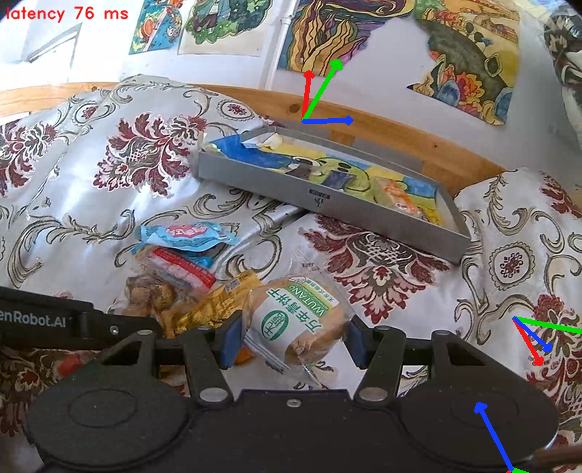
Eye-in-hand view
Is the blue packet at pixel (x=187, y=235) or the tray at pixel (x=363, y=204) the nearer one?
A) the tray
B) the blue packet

B) the blue packet

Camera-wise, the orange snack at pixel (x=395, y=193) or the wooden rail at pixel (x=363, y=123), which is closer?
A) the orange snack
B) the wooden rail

A) the orange snack

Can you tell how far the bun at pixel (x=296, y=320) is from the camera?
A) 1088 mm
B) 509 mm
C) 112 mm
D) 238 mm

C) 112 mm

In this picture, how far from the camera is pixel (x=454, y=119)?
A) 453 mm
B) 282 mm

A) 453 mm

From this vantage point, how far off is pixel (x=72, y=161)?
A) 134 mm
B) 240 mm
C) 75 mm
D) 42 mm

B) 240 mm

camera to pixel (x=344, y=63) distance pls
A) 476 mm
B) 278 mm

A) 476 mm

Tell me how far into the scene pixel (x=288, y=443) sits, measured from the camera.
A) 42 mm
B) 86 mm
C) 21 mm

A) 42 mm

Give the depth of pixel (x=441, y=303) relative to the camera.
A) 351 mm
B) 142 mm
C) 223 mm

C) 223 mm

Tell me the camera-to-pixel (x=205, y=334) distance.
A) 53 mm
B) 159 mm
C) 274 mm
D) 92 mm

D) 92 mm

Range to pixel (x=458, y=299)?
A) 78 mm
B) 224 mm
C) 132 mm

B) 224 mm

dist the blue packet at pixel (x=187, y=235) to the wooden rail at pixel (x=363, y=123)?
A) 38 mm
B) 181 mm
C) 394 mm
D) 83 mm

C) 394 mm

